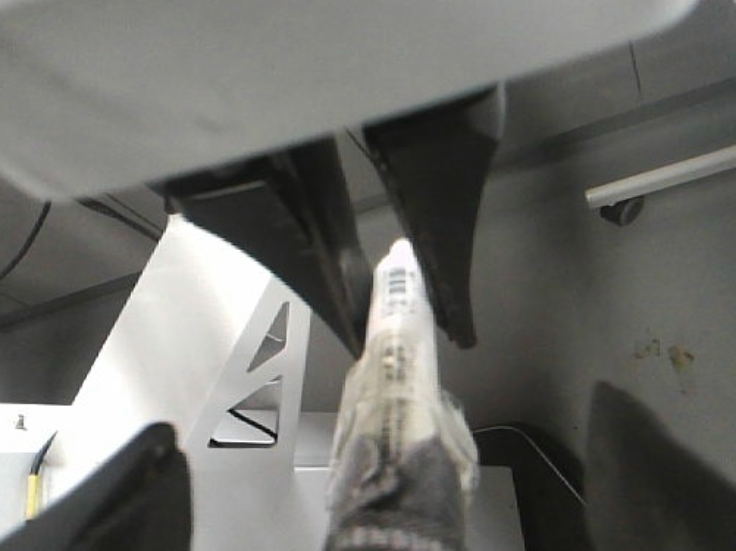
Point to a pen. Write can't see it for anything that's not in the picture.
column 397, row 348

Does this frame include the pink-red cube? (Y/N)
N.

